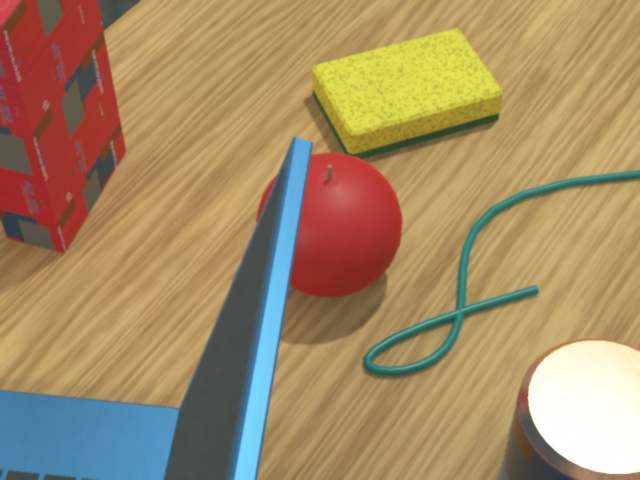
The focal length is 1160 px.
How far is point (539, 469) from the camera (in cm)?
49.3
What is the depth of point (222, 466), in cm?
37.4
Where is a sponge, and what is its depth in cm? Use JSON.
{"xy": [405, 94], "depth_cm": 74.0}
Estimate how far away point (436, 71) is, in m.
0.75
